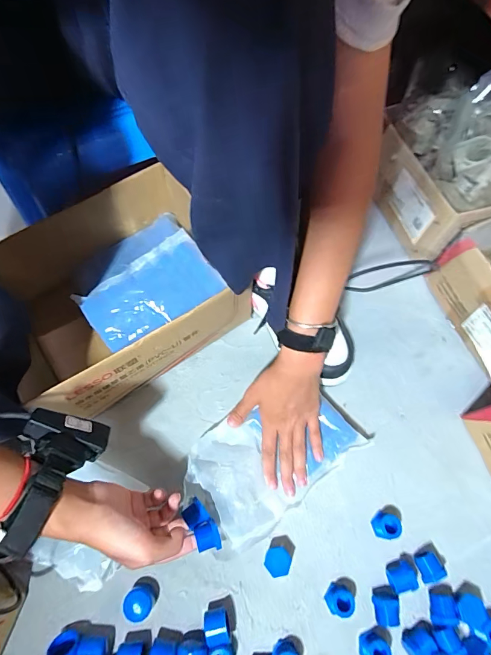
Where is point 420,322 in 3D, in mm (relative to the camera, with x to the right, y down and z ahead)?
(268, -6, 565)

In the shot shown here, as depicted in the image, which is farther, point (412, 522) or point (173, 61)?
point (412, 522)

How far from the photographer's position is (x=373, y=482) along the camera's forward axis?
466 millimetres

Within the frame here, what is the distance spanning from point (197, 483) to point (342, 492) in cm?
18.8

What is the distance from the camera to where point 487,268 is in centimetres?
47.7

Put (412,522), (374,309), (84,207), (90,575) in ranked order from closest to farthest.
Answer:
(90,575) → (412,522) → (84,207) → (374,309)

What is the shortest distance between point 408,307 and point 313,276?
0.946 feet

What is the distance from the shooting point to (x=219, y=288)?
472 mm

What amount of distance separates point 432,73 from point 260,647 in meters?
0.763

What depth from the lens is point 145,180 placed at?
1.682ft

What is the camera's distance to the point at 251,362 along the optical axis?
52.2 cm

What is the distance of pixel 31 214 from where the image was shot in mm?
521

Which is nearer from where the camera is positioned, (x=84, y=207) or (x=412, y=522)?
(x=412, y=522)

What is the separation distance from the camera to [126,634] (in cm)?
37.9

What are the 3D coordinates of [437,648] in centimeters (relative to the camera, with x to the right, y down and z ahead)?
(20.1, 33.9, 37.1)

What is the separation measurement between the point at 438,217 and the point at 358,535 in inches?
17.39

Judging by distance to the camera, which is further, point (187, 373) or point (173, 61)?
point (187, 373)

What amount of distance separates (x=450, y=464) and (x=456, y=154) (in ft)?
1.330

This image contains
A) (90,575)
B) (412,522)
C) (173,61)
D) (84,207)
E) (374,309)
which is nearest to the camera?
(173,61)

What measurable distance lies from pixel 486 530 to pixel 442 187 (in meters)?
0.451

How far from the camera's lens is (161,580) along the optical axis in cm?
40.3

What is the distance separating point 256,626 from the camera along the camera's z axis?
39.1 centimetres

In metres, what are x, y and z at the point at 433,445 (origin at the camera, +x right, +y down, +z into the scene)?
(0.253, 0.160, 0.487)
